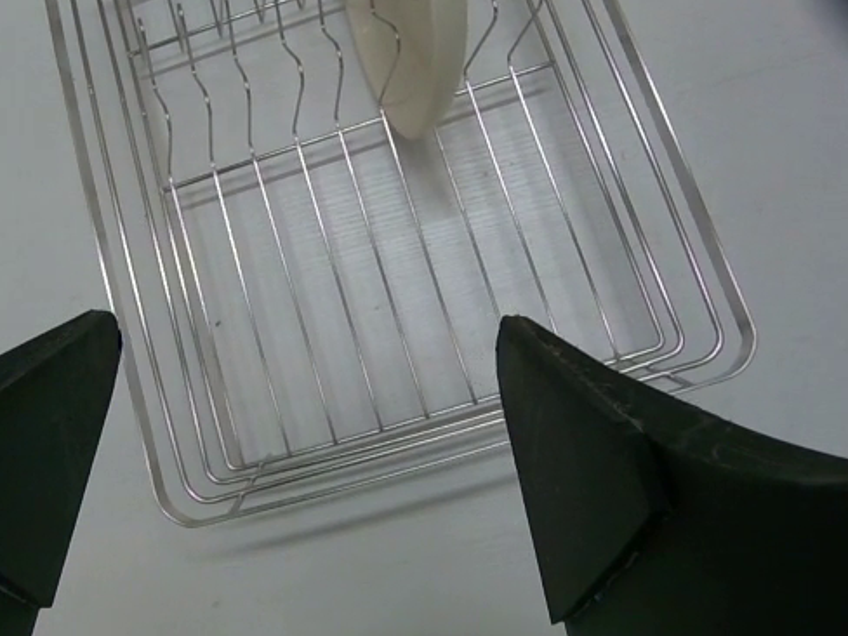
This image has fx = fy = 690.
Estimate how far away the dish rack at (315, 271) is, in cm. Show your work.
Actual size ≈ 39.5 cm
Opposite edges: (91, 204), (642, 64)
Size in pixels = sqrt((642 - 91)^2 + (204 - 64)^2) = 569 px
Depth = focal length * actual size / size in pixels = 690 * 39.5 / 569 = 47.9 cm
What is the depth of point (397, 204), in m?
0.47
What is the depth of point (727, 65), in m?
0.45
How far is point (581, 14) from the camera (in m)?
0.47
